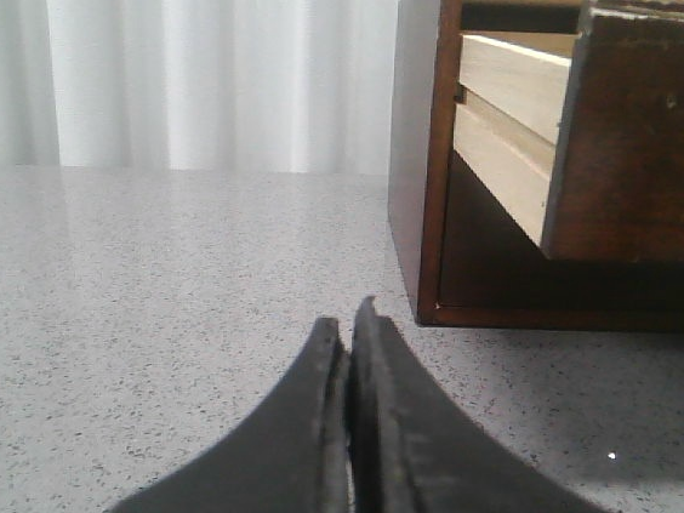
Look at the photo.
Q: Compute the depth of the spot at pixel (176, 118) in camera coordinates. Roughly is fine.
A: 0.76 m
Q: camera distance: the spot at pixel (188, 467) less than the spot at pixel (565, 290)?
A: yes
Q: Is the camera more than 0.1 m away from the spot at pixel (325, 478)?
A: no
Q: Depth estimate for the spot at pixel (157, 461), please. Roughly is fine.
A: 0.26 m
